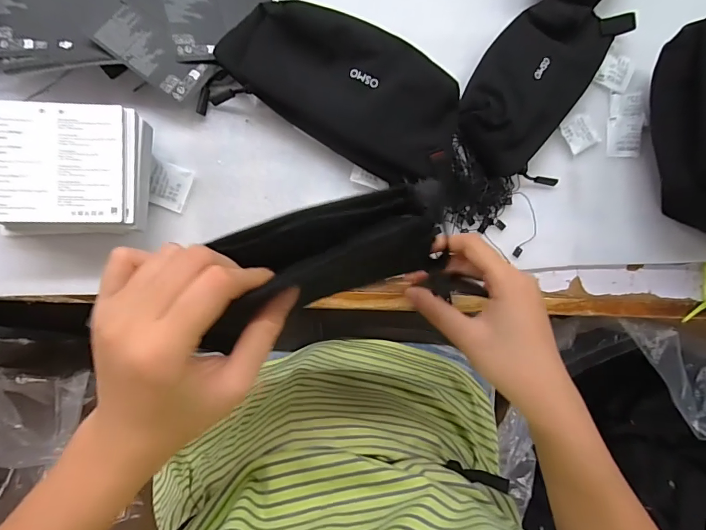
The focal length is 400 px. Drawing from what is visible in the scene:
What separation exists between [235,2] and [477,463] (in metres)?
0.488

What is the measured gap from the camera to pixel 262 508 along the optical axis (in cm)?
27.8

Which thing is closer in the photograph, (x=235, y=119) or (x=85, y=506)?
(x=85, y=506)

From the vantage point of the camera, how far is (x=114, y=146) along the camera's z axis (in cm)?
33.1

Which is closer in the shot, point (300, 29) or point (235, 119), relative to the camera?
point (300, 29)

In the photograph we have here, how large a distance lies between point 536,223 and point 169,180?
0.355m

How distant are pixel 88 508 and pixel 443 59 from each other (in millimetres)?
451

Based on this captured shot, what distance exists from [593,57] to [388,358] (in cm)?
37.5

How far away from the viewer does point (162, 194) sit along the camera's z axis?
37.6 cm

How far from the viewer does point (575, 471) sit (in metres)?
0.263

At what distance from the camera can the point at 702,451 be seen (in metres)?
0.736

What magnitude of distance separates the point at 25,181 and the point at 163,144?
0.352 feet

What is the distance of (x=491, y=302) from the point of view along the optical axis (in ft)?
0.860

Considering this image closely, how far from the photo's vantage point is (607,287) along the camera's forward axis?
41.5 cm

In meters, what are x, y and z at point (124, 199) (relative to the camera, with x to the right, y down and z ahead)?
(-0.176, -0.050, 0.329)

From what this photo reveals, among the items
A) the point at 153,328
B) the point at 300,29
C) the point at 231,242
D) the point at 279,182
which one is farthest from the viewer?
the point at 279,182

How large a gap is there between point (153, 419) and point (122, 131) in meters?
0.235

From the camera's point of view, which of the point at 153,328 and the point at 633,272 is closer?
the point at 153,328

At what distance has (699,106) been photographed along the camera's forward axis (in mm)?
338

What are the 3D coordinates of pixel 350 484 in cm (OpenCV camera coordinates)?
(-0.1, 15.5, 28.3)

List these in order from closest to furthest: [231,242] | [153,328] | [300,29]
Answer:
[153,328]
[231,242]
[300,29]

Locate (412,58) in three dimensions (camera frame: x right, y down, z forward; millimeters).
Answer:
(51, -172, 336)

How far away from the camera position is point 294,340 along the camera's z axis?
46.1 centimetres
